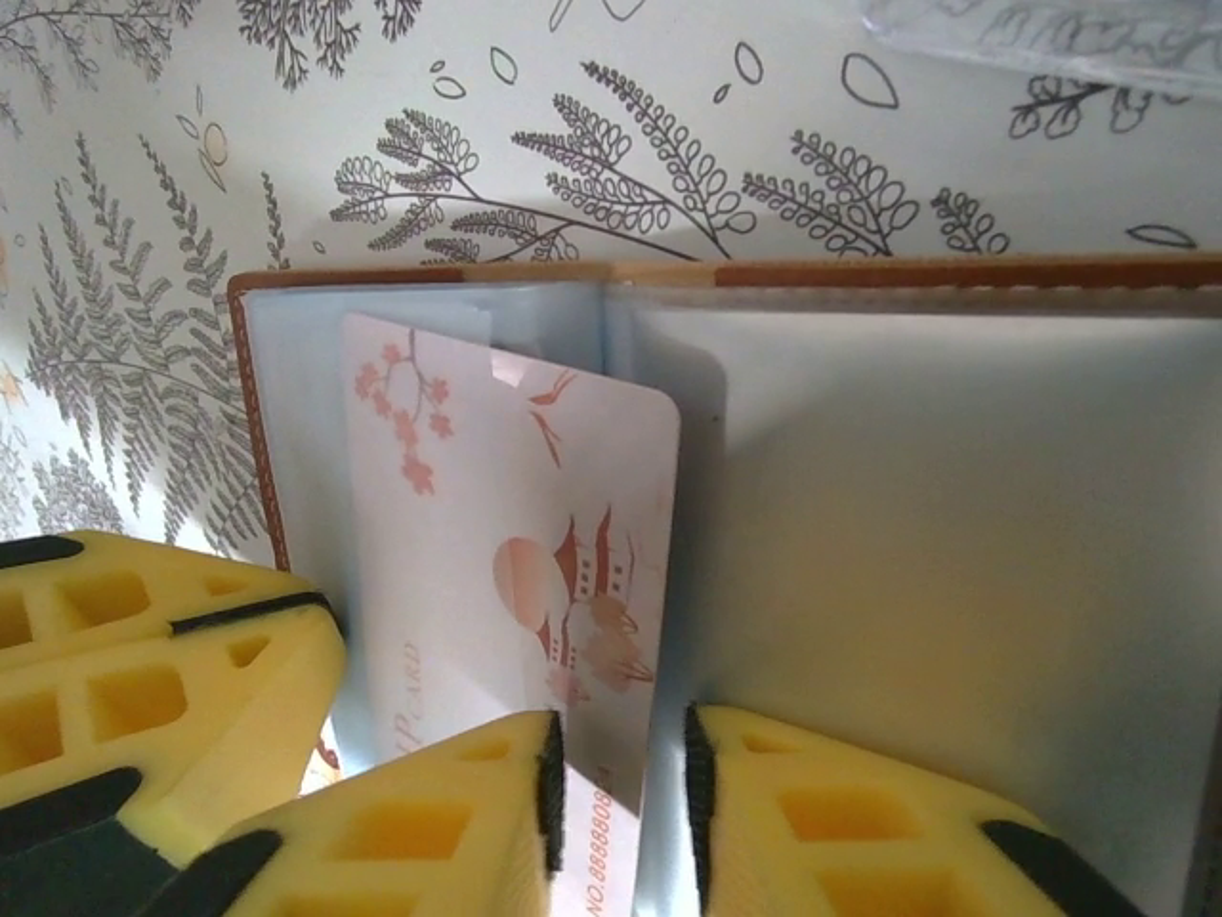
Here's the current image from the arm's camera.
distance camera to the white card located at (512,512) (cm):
9.4
